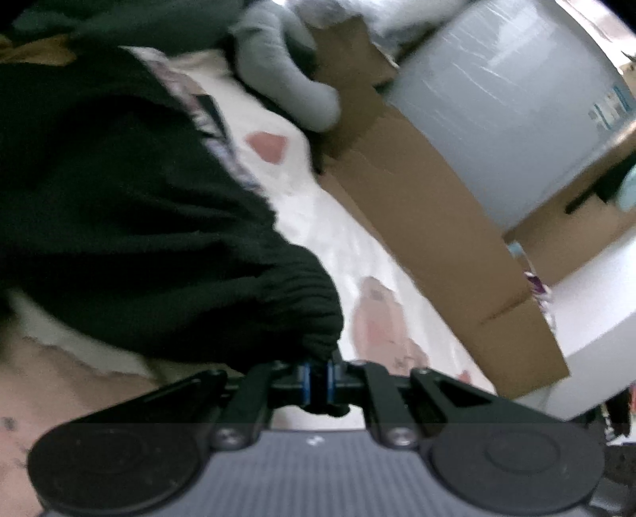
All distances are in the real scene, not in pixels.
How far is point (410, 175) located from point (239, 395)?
64.4 centimetres

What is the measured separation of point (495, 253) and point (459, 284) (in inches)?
4.41

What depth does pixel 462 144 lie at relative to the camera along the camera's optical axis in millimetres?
552

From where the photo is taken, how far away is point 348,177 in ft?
2.276

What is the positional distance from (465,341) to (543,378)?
0.247 meters

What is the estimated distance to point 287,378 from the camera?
0.324 ft

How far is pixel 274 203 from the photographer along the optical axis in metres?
0.421

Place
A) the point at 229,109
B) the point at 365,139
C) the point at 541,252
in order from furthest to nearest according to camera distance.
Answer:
1. the point at 541,252
2. the point at 365,139
3. the point at 229,109

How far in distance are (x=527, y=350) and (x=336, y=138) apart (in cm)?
69.8

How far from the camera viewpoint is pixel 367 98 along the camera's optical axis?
58.4 cm

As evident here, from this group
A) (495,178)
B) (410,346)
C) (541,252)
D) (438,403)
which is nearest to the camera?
(438,403)

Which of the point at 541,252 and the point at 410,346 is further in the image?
the point at 541,252

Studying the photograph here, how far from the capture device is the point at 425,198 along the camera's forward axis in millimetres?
612

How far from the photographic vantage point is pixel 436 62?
0.503 metres

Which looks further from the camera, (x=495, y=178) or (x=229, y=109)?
(x=495, y=178)

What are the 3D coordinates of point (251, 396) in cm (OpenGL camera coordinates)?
(-1.8, -3.4, -7.6)

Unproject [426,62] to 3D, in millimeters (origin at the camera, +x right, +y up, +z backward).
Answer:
(259, 505, -514)

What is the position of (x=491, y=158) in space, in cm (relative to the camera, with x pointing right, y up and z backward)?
(39.4, 26.8, -53.3)

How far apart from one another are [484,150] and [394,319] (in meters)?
0.438

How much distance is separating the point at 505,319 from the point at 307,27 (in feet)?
2.731

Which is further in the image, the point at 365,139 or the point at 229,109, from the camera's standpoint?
the point at 365,139

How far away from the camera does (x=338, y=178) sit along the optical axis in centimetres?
70.7

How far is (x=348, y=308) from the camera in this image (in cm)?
41.4
